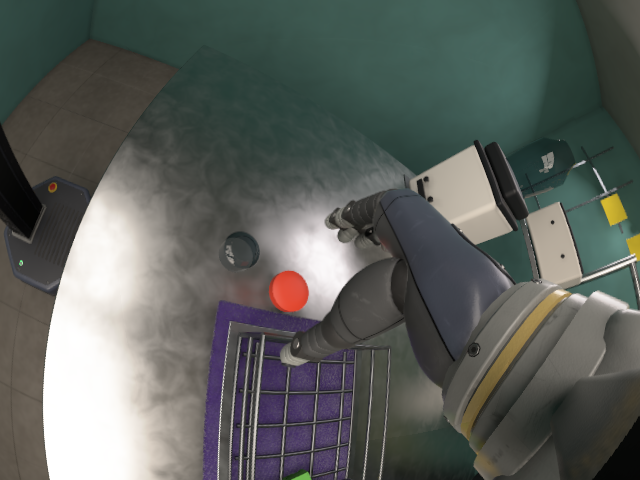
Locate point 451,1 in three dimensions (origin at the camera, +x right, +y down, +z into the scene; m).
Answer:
(0.837, -1.518, 0.977)

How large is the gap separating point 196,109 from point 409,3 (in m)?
1.545

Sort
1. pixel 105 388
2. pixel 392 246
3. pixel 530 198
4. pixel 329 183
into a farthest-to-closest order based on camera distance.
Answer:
pixel 530 198 → pixel 329 183 → pixel 105 388 → pixel 392 246

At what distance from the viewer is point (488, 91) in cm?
153.3

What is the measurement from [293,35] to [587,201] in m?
2.545

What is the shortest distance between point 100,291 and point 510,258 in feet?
8.440

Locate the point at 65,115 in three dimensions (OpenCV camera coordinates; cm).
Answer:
(-161.5, -79.0, 91.4)

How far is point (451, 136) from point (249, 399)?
2480mm

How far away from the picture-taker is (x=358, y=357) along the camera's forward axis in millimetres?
596

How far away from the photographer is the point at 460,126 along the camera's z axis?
1927mm

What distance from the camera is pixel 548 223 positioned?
91.5 cm

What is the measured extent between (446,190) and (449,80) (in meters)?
1.333

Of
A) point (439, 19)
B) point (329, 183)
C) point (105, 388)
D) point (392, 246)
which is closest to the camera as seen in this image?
point (392, 246)

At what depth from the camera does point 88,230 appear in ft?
1.095

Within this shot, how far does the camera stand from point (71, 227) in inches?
28.43

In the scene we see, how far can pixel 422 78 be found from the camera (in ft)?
5.193

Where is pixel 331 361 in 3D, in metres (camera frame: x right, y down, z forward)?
(0.026, 0.275, 0.539)

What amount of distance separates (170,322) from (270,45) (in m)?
1.858

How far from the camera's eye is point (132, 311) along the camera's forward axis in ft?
1.153

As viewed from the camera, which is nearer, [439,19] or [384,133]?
[439,19]

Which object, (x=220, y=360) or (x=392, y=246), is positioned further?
(x=220, y=360)

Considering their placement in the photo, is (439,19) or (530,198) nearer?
(439,19)

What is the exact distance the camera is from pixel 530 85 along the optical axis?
1.339 meters
